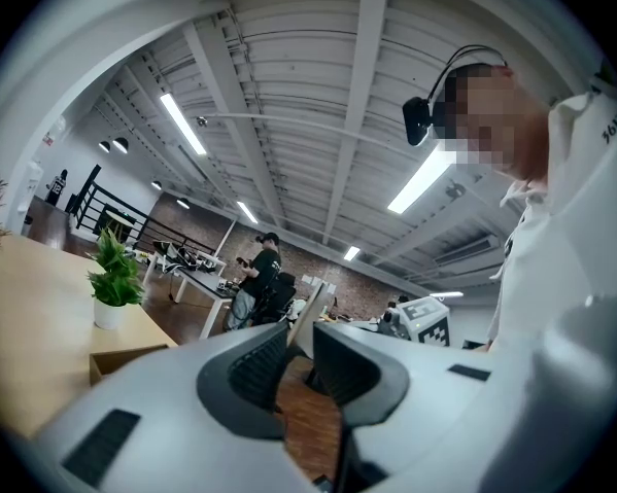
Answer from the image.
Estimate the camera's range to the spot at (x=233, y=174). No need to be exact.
3.6 m.

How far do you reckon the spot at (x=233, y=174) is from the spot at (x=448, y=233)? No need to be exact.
5.0 m.

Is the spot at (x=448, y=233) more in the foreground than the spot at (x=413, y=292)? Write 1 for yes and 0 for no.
1

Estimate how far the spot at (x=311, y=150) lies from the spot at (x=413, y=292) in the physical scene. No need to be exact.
5.1 m.

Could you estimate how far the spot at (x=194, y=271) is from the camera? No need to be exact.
1.6 m.

